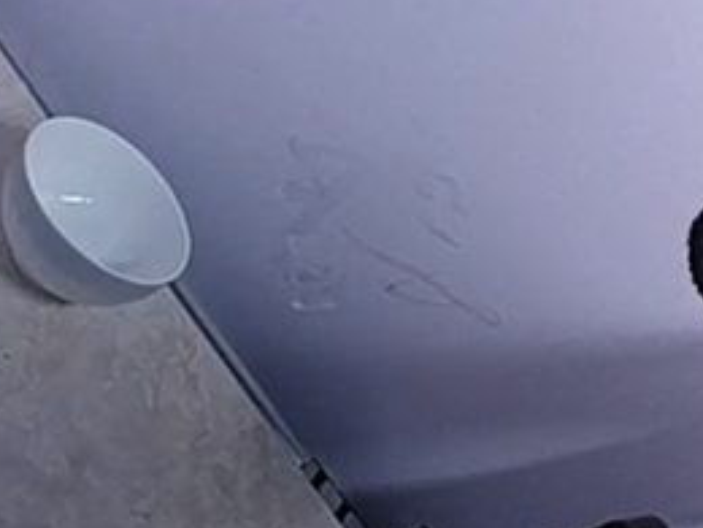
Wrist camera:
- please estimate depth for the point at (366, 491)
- roughly 0.734 m
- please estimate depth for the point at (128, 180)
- roughly 0.576 m
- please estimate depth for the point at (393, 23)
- roughly 0.637 m
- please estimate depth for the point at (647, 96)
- roughly 0.593 m
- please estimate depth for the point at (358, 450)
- roughly 0.728 m
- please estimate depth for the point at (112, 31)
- roughly 0.707 m
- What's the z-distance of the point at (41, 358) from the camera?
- roughly 0.513 m
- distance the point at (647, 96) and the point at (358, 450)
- roughly 0.342 m
